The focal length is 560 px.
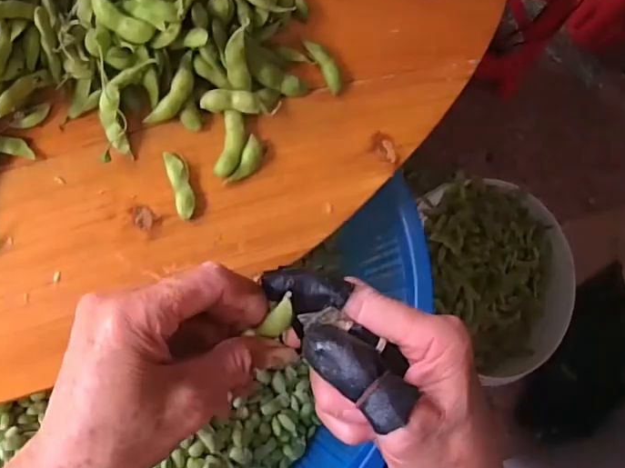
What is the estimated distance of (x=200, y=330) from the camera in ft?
0.87

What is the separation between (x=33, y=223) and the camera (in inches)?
11.82

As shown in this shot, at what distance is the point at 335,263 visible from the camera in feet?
1.56

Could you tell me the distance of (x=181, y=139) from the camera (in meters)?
0.33

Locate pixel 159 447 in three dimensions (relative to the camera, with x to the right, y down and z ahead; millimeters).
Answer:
(-61, 88, 211)

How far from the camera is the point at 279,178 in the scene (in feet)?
1.11

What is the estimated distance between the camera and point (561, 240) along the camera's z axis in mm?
884

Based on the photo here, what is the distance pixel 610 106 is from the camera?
4.839 feet

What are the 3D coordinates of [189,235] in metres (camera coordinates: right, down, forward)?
(-0.071, 0.001, 0.321)

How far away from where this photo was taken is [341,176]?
0.35 meters

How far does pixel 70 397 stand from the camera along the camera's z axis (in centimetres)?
20.7
